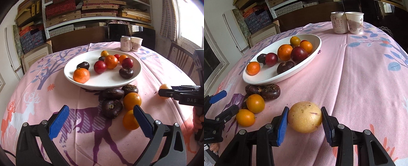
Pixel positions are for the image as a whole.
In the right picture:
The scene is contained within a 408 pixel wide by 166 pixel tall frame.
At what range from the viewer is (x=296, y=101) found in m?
0.159

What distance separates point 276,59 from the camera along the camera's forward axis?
24.4 cm

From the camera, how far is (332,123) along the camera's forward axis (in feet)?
0.266

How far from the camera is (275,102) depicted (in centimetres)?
17.2

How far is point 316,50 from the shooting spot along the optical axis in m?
0.187

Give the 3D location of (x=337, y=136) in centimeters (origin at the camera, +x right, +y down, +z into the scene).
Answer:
(2.7, 4.6, 6.6)

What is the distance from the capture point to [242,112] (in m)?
0.141

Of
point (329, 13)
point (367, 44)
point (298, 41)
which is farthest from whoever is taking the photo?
point (329, 13)

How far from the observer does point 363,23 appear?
32.8 cm

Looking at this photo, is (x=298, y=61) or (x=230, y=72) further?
(x=230, y=72)

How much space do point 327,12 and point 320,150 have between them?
118.4 cm

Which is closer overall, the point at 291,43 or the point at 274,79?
the point at 274,79

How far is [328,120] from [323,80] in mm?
96

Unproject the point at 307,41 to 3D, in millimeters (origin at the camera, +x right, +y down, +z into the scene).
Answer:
(4, -111, 229)

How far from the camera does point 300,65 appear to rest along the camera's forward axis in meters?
0.168

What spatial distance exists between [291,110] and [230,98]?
285mm

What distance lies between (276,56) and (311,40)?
123 mm
